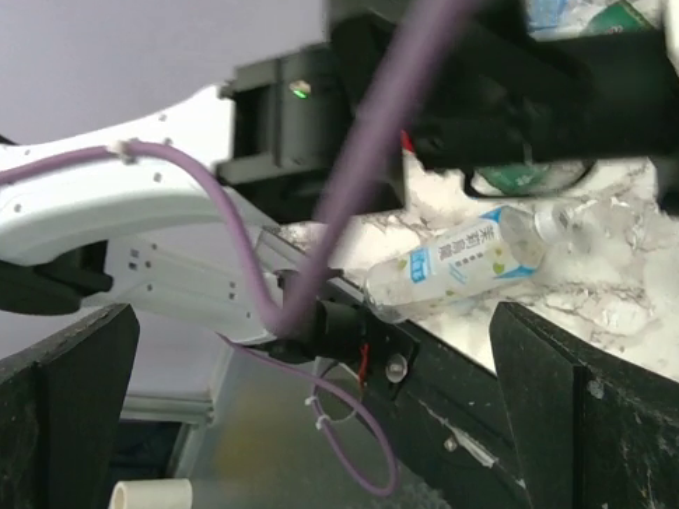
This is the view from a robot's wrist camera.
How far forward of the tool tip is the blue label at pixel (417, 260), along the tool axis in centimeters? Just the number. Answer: 26.2
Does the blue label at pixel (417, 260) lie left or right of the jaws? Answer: right
